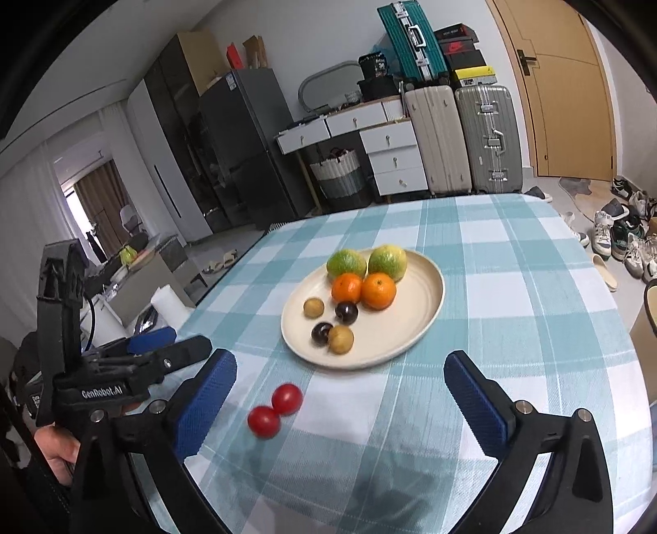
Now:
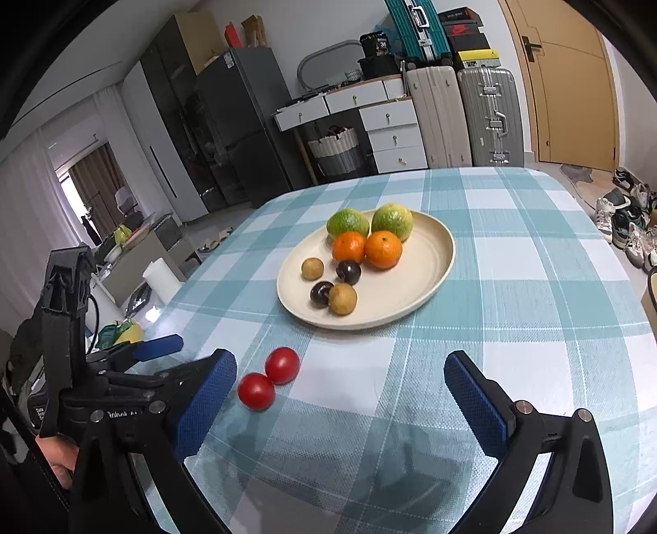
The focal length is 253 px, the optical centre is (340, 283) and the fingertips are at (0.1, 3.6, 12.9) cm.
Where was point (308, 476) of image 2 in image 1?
[310, 495]
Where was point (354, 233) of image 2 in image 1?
[351, 275]
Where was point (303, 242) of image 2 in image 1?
[304, 281]
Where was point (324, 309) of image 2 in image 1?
[324, 348]
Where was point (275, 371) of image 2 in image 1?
[280, 404]
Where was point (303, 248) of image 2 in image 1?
[305, 286]
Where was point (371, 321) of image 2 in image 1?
[366, 361]
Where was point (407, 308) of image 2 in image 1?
[399, 349]
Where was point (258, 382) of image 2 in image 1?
[266, 413]
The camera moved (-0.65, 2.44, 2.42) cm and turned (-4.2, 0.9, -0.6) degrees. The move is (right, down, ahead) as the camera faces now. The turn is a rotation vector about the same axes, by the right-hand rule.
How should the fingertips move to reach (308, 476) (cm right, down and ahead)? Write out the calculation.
Same point in image 1: (310, 495)
Lens distortion: too large to triangulate
Depth ≈ 13.8 cm
Right of the camera ≈ -2.2 cm
Down from the camera ≈ 13.5 cm
From the fingertips = (right, down, depth) - fingertips = (-2.2, 13.5, 13.8) - (0.1, 3.6, 12.9) = (-2.3, 9.9, 0.9) cm
Would closing now pinch that exact spot? no
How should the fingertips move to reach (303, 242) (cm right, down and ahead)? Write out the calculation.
Same point in image 1: (304, 281)
Lens distortion: small
Without the rotation = (304, 281) rotated by (4.2, -0.9, 0.6) degrees = (300, 262)
Disparity in y = 262 - 242 = 20 px
Pixels from centre = 262 - 283 = -21 px
Depth = (focal length × move down - pixels from centre × move ahead) / disparity = (253 × 2.44 - (-21) × 2.42) / 20 = (617.32 - (-50.82)) / 20 = 668.14 / 20 = 33.4 cm
Right of the camera ≈ -5.0 cm
Down from the camera ≈ -5.6 cm
From the fingertips = (right, down, depth) - fingertips = (-5.0, -5.6, 33.4) - (0.1, 3.6, 12.9) = (-5.1, -9.2, 20.5) cm
Would closing now pinch that exact spot? no
